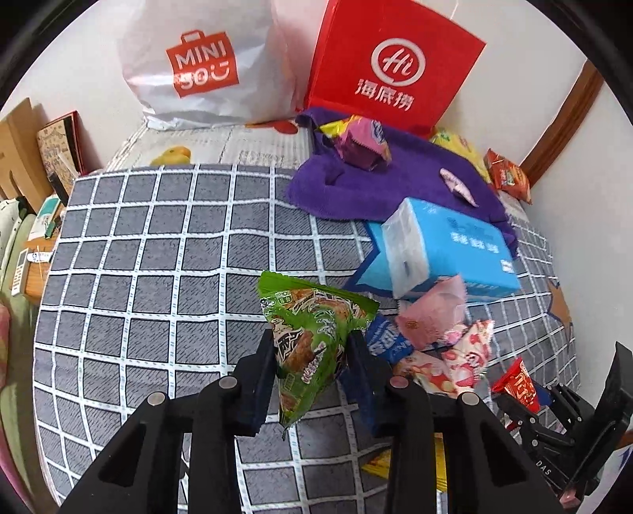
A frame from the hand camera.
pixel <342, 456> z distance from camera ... 140 mm
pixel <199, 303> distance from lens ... 177 mm
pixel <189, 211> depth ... 211 mm
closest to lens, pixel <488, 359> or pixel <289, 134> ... pixel <488, 359>
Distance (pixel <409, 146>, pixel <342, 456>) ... 444 mm
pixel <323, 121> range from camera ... 312 mm
